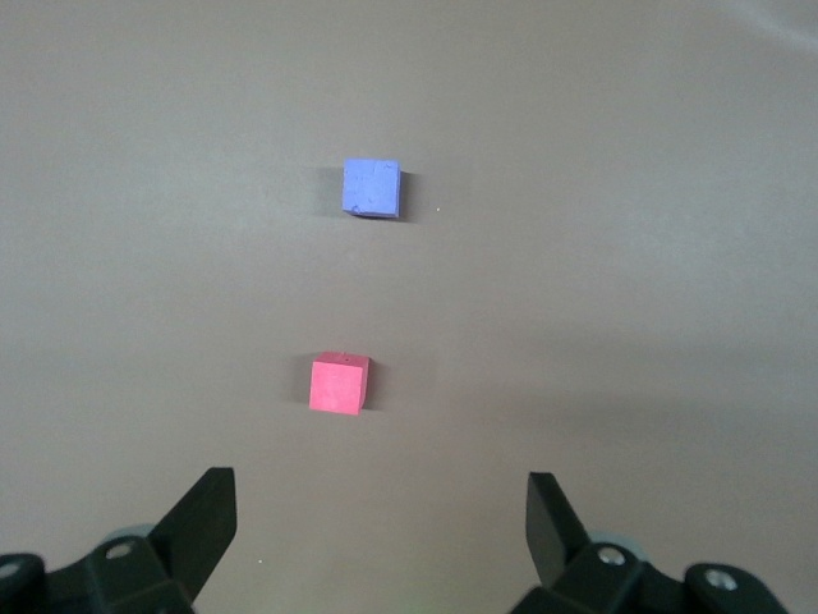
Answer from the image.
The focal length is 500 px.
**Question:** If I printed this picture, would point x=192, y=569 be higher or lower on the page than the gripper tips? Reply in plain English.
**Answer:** Point x=192, y=569 is lower in the picture.

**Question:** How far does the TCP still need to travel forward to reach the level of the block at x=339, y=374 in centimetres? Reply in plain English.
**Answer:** Something like 42.0 centimetres.

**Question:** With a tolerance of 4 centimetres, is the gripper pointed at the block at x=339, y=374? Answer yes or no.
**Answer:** no

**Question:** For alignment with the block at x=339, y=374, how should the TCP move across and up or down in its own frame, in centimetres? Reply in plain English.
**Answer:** Move the gripper 7.8 centimetres to the left and 4.8 centimetres down.

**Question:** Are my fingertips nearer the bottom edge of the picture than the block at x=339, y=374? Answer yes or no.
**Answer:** Yes.

